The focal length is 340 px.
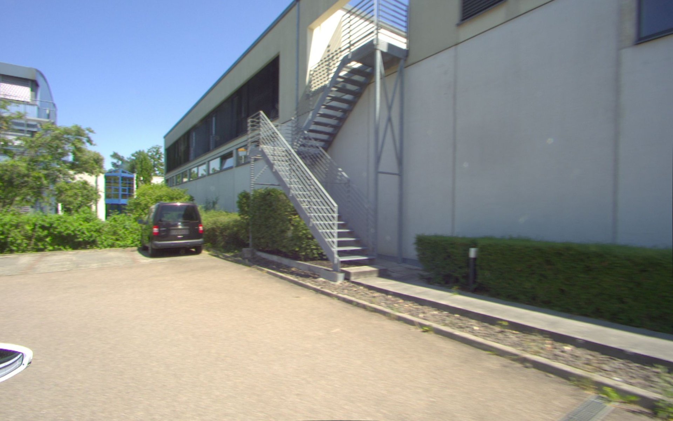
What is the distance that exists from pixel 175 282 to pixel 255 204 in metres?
3.50

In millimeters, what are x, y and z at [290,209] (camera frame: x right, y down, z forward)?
(-1199, -180, 8842)

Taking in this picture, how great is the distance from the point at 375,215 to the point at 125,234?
1213 centimetres

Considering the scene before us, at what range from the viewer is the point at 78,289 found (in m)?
6.99

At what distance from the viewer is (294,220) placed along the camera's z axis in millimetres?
8927

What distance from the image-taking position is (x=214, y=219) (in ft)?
44.1

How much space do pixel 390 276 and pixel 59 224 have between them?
1325cm

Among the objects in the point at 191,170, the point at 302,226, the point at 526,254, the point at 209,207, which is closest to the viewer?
the point at 526,254

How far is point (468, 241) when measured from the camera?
6.01 meters

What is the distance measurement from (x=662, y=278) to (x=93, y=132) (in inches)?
784

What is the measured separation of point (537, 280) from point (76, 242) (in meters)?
16.0

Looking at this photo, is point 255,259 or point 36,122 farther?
point 36,122

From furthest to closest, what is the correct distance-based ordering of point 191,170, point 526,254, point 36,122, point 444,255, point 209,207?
point 191,170, point 36,122, point 209,207, point 444,255, point 526,254

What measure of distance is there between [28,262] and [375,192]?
10624 mm

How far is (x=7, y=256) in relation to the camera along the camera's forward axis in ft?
38.6

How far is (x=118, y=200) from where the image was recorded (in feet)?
179

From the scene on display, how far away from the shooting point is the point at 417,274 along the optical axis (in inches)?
296

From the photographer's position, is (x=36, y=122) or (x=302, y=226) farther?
(x=36, y=122)

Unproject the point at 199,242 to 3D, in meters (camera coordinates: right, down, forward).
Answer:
(-4.88, 0.88, 12.21)

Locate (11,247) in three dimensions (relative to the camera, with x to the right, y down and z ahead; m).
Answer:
(-12.14, 1.10, 12.83)

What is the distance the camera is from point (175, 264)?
9.91m

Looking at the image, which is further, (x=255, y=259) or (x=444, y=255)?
(x=255, y=259)

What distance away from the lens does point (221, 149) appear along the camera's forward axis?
2124cm
